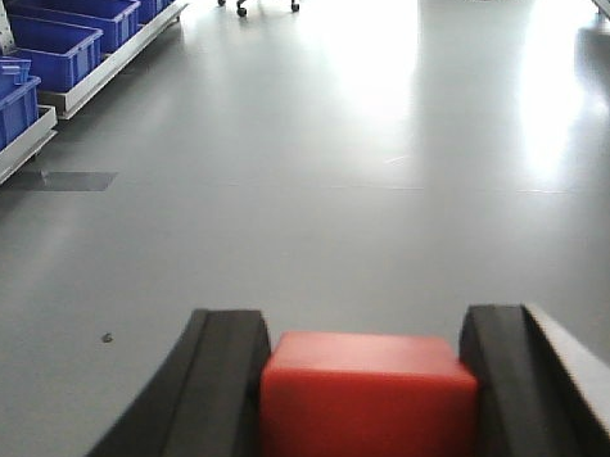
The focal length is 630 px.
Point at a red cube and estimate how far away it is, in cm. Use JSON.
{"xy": [369, 415], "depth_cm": 9.5}
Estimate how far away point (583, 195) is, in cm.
207.7
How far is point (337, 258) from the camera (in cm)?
182.5
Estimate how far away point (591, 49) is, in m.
3.348
